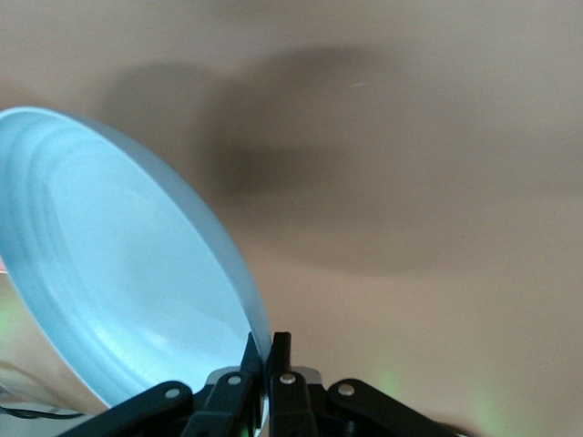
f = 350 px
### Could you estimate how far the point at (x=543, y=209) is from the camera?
The depth is 26.8 cm.

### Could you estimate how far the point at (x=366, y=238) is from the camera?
The depth is 32.4 cm.

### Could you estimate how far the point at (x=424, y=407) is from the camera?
The depth is 48.4 cm.

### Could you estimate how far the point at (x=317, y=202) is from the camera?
The depth is 31.0 cm.

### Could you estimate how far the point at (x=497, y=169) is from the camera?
The depth is 25.6 cm.

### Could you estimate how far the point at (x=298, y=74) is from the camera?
The depth is 24.4 cm.

